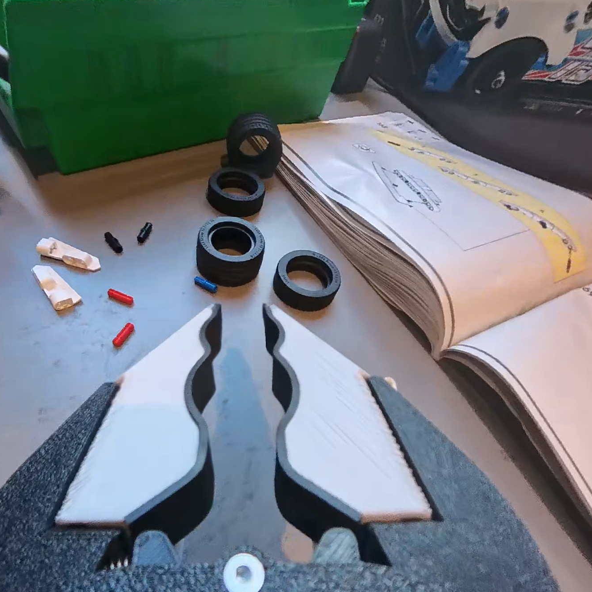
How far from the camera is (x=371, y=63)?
0.45 meters

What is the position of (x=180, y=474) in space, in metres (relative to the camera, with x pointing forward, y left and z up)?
(0.063, 0.023, -0.035)

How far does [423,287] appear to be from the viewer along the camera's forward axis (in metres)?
0.23

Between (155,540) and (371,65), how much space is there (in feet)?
1.66

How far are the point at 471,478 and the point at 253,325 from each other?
0.16 m

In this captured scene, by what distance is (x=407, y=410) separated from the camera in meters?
0.09

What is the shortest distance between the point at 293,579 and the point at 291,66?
14.49 inches

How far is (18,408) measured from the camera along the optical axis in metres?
0.15

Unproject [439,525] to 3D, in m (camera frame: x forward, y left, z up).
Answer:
(0.061, -0.024, -0.041)

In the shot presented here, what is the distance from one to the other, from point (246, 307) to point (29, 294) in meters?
0.13

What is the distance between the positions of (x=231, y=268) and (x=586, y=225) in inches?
10.49

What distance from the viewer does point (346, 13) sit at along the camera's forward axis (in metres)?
0.33

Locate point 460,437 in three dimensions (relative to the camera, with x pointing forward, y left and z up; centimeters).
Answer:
(20.4, -8.9, -8.1)

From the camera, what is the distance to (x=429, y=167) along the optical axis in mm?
335

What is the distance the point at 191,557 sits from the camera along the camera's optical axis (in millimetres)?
130

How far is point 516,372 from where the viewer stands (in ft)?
0.68

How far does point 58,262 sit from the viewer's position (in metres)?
0.21
